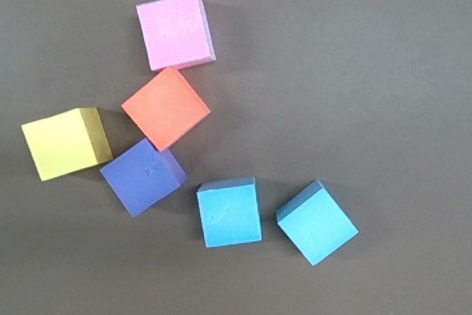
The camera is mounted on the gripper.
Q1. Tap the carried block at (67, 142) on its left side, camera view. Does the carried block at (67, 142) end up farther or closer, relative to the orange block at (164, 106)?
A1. closer

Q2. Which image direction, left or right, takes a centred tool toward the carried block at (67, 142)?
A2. left

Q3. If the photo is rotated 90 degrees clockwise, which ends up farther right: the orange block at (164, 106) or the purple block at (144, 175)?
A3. the orange block

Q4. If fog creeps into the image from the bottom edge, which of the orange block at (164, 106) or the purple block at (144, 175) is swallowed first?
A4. the purple block

